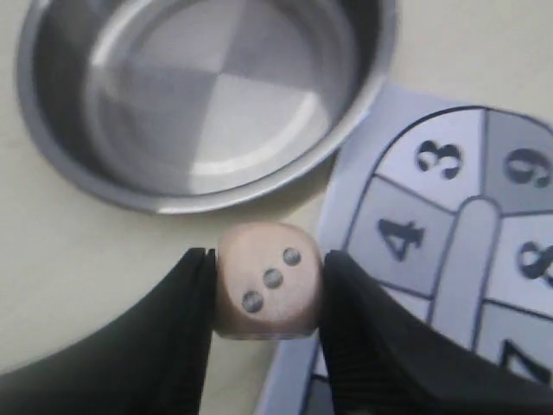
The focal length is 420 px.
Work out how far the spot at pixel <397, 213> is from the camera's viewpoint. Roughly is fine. ~8 in
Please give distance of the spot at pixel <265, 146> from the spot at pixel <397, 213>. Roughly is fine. ~3 in
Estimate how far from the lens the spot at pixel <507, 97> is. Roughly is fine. ~9 in
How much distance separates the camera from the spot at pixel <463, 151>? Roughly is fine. ~8 in
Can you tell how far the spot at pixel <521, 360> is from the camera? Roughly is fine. ~7 in
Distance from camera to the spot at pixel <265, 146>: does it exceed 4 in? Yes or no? yes
